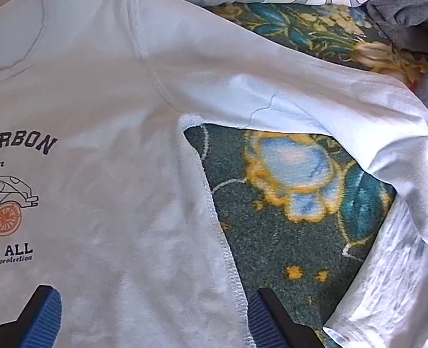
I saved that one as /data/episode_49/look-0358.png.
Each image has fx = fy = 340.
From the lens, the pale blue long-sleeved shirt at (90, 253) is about 20 cm away.
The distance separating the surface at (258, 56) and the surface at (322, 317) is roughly 21 cm.
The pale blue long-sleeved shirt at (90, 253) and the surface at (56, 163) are 7 cm apart.
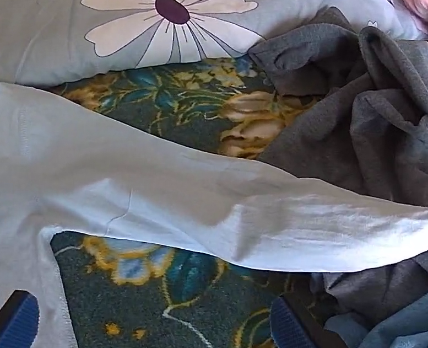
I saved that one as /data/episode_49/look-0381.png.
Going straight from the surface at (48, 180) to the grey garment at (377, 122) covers 27 cm.
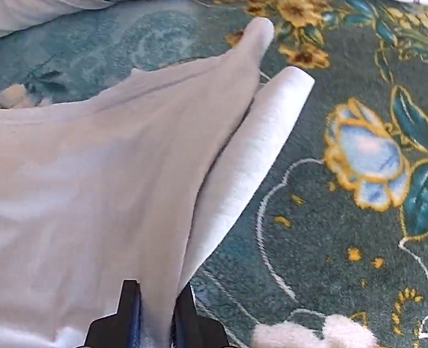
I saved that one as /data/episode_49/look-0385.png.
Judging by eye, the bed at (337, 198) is 23 cm from the camera.
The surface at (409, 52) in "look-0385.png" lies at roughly 27 cm from the camera.
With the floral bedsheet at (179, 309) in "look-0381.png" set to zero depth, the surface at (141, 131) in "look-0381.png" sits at 8 cm.
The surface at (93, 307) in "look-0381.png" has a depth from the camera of 22 cm.
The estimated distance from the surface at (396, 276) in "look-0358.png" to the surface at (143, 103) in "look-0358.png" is 22 cm.
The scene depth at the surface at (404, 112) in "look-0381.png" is 21 cm.
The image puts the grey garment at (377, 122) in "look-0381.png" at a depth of 24 cm.
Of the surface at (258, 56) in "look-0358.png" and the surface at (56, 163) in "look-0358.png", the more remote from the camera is the surface at (258, 56) in "look-0358.png".
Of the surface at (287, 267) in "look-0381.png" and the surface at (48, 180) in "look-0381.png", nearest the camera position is the surface at (287, 267) in "look-0381.png".
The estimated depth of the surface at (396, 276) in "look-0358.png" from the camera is 20 cm.
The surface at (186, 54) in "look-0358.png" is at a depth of 26 cm.
